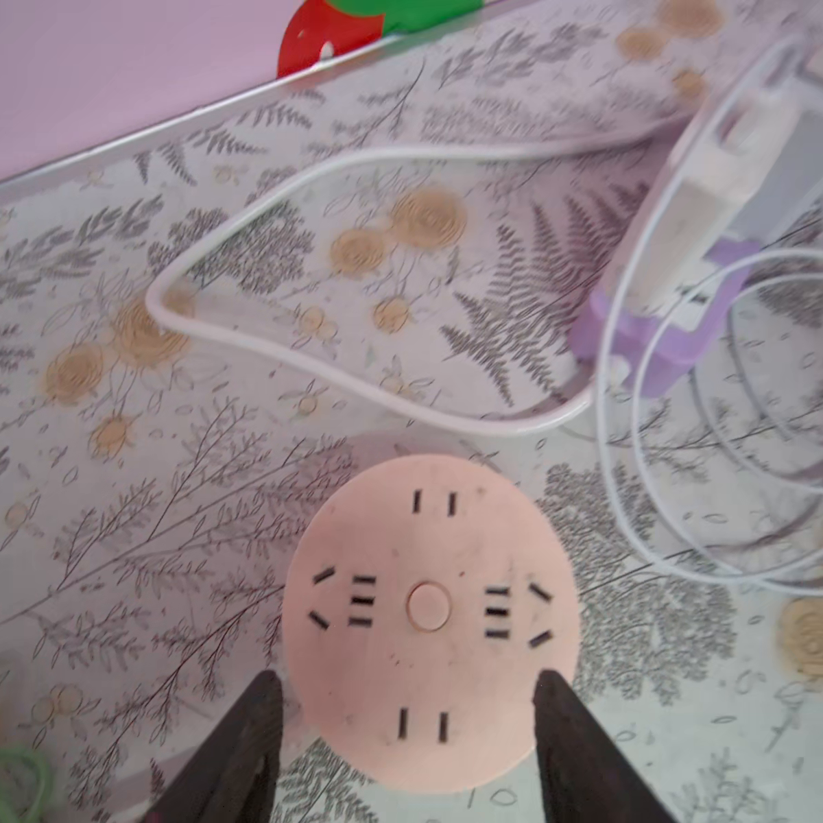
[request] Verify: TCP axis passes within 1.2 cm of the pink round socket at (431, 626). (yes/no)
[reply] no
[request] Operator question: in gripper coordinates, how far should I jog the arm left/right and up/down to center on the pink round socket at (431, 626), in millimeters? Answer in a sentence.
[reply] The in-plane displacement from the gripper axis to the pink round socket at (431, 626) amounts to 7 mm right and 28 mm down.
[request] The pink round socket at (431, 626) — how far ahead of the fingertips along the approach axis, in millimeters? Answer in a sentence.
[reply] The forward distance from the fingertips along the approach axis to the pink round socket at (431, 626) is 41 mm.
